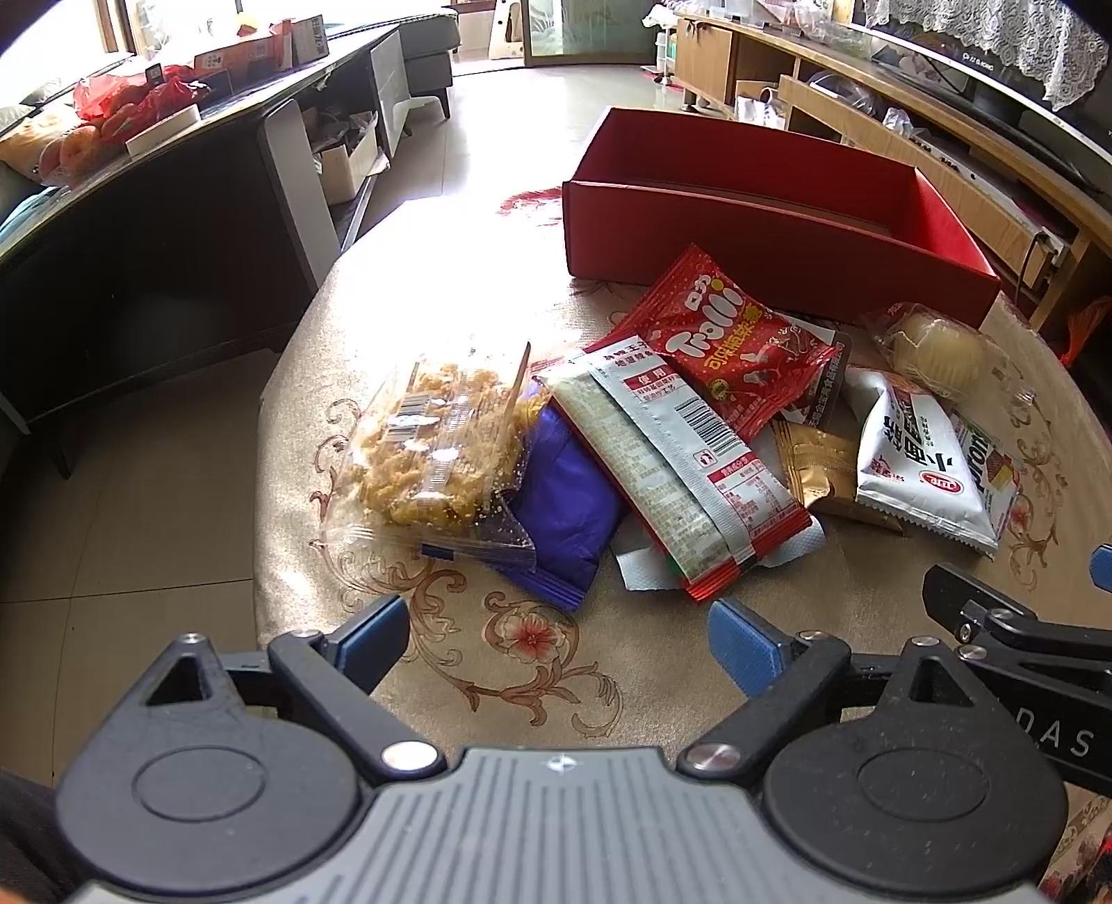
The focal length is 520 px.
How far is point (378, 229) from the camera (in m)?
0.37
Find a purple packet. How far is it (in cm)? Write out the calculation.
Location: (567, 501)
Endpoints: (523, 588), (587, 452)
Size in pixels = sqrt((587 - 523)^2 + (588 - 452)^2) = 150 px
Real size ≈ 6.4 cm
Depth = focal length * real size / size in pixels = 520 * 6.4 / 150 = 22.2 cm
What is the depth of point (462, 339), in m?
0.28
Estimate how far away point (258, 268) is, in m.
0.44
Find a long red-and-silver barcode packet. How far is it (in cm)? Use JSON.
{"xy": [685, 459], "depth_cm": 20.3}
